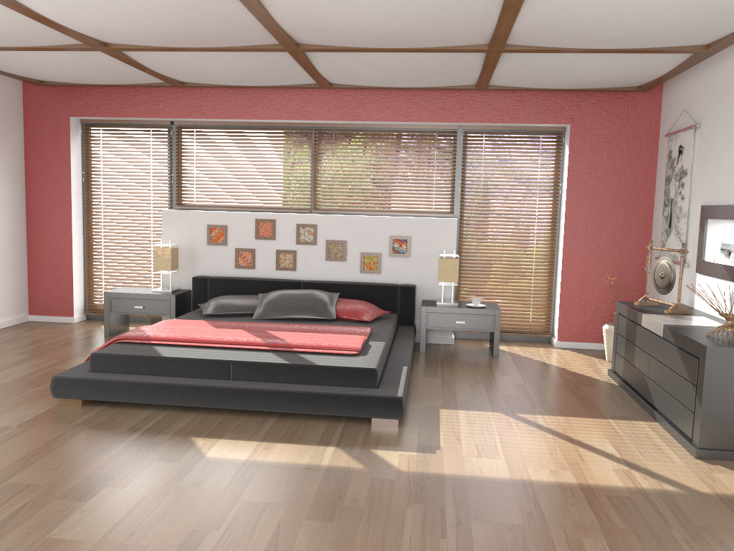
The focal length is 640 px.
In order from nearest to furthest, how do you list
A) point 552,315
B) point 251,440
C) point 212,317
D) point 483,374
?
point 251,440
point 483,374
point 212,317
point 552,315

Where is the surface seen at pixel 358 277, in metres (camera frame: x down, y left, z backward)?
(0.02, 0.09, -6.14)

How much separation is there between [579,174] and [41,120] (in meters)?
5.34

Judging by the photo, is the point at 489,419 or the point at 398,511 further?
the point at 489,419

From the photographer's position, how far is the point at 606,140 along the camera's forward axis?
19.3 ft

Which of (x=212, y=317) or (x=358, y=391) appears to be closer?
(x=358, y=391)

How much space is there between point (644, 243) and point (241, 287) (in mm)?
3813

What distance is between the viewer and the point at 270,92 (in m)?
6.15

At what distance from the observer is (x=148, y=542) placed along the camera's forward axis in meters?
2.40

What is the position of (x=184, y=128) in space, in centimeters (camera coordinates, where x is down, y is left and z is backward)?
(-150, 185, -646)

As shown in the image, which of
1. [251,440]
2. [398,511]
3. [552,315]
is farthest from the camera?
[552,315]

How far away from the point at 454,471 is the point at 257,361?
1.44 metres

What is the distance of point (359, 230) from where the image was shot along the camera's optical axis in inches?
240

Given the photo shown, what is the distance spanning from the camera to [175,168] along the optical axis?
21.5 feet

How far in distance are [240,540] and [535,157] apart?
482 cm

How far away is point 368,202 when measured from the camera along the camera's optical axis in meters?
6.34

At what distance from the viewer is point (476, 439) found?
3584 mm

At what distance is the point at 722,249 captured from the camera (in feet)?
15.2

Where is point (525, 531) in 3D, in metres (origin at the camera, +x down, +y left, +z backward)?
(1.03, -0.64, -2.57)

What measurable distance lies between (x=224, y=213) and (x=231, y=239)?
0.27m

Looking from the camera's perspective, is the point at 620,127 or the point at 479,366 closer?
the point at 479,366

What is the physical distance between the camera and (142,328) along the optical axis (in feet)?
15.2

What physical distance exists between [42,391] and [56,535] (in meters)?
2.07
